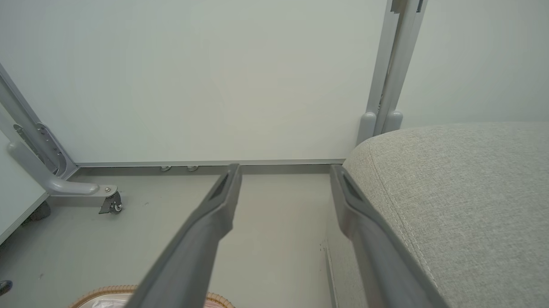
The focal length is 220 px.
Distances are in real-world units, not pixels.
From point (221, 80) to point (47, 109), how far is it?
532 millimetres

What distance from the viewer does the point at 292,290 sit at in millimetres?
473

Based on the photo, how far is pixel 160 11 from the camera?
0.460m

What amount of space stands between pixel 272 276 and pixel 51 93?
2.490 ft

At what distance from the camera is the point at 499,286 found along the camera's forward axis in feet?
0.497

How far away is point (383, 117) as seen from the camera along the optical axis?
59.3cm

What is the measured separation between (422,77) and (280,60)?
346 mm

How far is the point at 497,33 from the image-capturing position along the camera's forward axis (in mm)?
453

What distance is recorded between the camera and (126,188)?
752 mm

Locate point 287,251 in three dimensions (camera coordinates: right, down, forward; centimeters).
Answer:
(3.1, 24.0, 54.4)

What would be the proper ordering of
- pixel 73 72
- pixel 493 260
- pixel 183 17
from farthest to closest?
pixel 73 72, pixel 183 17, pixel 493 260

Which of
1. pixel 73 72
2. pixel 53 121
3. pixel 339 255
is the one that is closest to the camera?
pixel 339 255

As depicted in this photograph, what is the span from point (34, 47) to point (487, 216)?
0.901 metres

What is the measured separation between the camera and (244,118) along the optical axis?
2.019 ft

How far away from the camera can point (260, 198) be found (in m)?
0.683

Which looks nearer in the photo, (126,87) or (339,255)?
(339,255)

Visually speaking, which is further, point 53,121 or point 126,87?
point 53,121

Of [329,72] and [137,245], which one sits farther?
[137,245]

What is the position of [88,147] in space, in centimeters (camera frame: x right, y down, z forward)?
(-59.8, -2.0, 70.4)

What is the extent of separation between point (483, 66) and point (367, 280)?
2.237 feet

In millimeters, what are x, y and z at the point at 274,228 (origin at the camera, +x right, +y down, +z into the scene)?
(-1, 201, 595)

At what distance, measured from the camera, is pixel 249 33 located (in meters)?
0.483

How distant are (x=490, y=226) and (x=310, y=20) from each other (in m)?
0.459
